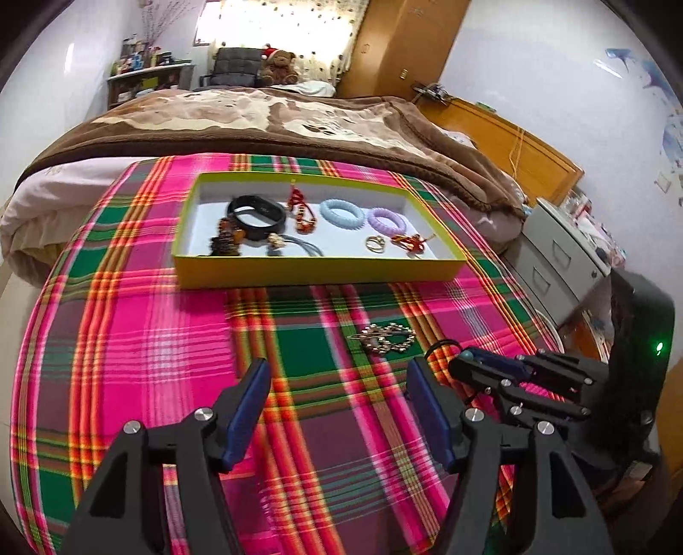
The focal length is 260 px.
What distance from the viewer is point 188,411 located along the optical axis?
0.406 ft

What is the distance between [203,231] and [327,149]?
1.338ft

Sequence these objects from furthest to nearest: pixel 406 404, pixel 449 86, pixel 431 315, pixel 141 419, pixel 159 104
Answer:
pixel 449 86 > pixel 159 104 > pixel 431 315 > pixel 406 404 > pixel 141 419

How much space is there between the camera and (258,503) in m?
0.101

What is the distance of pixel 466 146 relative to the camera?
0.891 m

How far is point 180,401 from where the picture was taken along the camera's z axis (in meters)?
0.126

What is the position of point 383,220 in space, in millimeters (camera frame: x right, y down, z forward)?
(58, -94, 322)

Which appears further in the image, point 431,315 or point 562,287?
point 562,287

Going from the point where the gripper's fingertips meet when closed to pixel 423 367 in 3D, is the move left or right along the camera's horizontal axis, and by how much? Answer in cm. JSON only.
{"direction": "right", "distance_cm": 3.7}

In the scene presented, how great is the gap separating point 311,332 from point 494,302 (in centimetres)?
23.1

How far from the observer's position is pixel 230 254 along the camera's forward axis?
19.7 cm

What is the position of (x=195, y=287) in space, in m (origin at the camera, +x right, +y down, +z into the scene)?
(-0.108, -0.005, 0.179)

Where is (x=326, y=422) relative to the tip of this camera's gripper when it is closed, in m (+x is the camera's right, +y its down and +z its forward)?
(-0.006, 0.043, 0.015)

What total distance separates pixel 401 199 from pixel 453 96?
1.818 meters

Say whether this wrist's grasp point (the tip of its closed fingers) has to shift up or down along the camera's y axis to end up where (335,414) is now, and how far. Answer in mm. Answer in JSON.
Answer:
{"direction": "down", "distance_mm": 40}

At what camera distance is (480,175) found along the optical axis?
0.841 metres

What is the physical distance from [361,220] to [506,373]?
218 millimetres

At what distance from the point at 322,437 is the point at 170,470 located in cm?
9.3

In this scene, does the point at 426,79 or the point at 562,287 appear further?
the point at 426,79

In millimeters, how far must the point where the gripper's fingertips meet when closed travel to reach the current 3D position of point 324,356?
48

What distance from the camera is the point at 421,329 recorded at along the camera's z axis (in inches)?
8.58

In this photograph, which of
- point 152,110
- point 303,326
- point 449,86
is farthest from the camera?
point 449,86

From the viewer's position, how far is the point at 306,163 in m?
0.390

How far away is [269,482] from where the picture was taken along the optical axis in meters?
0.112

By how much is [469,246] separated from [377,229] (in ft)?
0.526

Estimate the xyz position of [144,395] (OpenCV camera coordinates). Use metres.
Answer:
(-0.117, 0.061, 0.119)

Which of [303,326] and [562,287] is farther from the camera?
[562,287]
